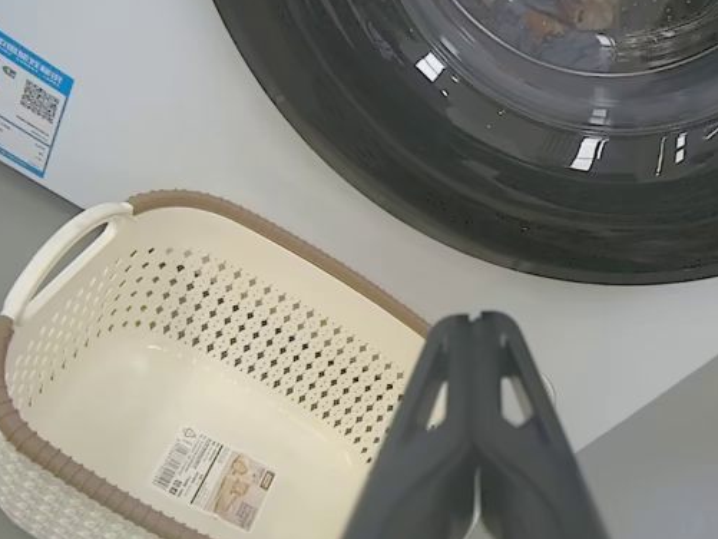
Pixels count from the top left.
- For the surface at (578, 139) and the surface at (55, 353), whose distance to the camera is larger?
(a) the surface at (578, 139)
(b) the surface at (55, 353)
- (b)
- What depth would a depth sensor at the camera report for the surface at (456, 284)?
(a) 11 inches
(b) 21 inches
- (b)
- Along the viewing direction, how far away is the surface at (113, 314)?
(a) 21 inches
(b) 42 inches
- (a)
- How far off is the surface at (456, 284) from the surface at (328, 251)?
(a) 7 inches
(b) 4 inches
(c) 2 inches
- (b)
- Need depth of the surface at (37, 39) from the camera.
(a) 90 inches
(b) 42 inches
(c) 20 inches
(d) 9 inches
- (c)
